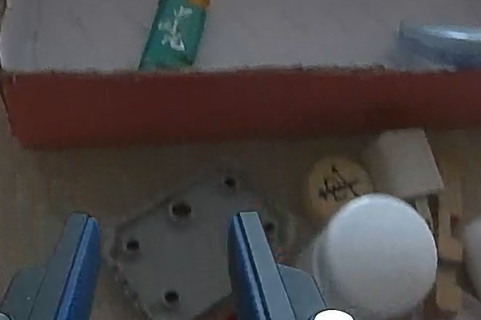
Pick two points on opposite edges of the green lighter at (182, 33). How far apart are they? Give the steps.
True size ~ 2.4 cm
Edge pixels: (151, 24), (201, 40)
Apparent size = sqrt((201 - 151)**2 + (40 - 24)**2) = 52 px
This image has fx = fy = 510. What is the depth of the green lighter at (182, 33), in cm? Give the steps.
Distance from the camera = focal length * true size / apparent size = 510 * 2.4 / 52 = 23.5 cm
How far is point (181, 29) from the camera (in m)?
0.234
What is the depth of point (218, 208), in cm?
19.2
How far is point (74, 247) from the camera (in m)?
0.103
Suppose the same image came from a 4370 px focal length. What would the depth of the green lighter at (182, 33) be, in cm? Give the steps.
Distance from the camera = focal length * true size / apparent size = 4370 * 2.4 / 52 = 201.7 cm
